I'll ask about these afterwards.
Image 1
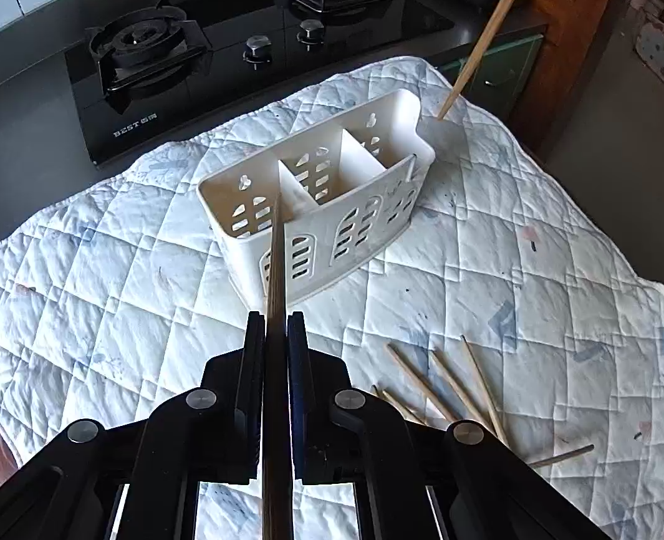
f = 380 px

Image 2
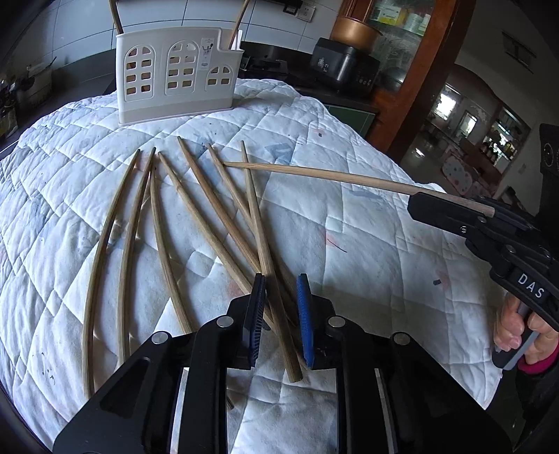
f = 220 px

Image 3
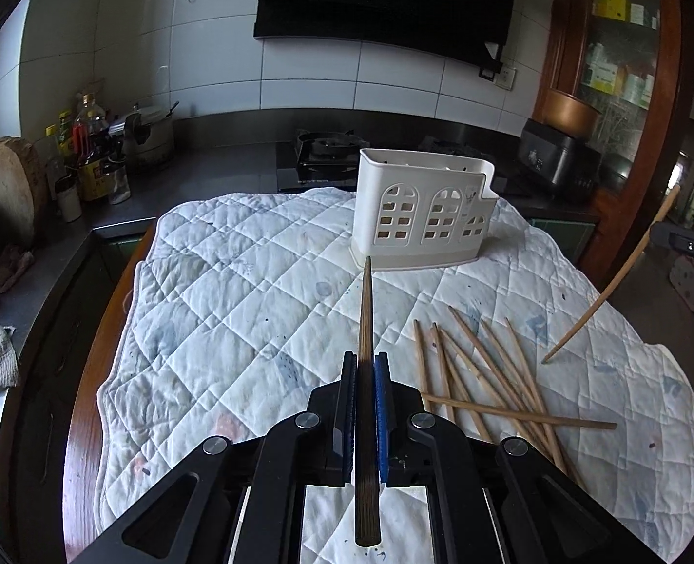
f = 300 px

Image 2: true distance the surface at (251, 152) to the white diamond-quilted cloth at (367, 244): 16.4 centimetres.
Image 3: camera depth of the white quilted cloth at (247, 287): 34.6 centimetres.
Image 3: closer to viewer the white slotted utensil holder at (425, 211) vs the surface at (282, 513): The surface at (282, 513).
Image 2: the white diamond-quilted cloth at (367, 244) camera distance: 19.1 centimetres.
